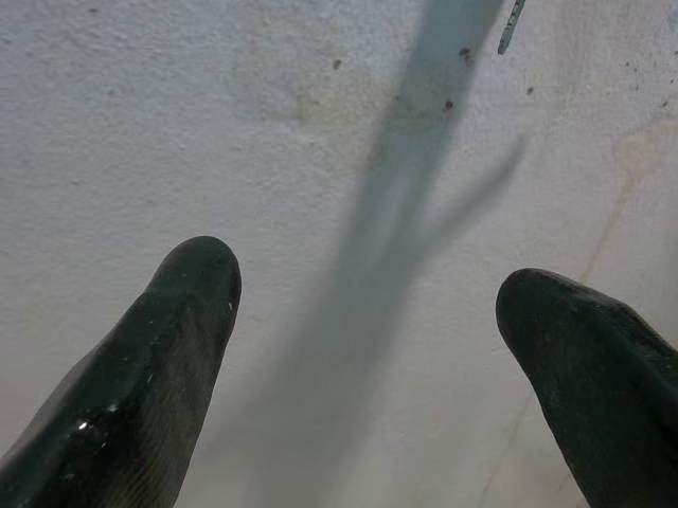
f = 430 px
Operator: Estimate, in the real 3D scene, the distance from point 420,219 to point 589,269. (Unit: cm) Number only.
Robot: 18.4
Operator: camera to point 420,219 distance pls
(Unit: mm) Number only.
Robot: 257
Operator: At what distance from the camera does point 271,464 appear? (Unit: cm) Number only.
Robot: 33.5
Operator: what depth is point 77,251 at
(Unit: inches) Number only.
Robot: 7.7
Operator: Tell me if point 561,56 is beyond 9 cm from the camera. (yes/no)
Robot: Yes.
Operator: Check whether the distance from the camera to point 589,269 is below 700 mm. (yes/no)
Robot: Yes.
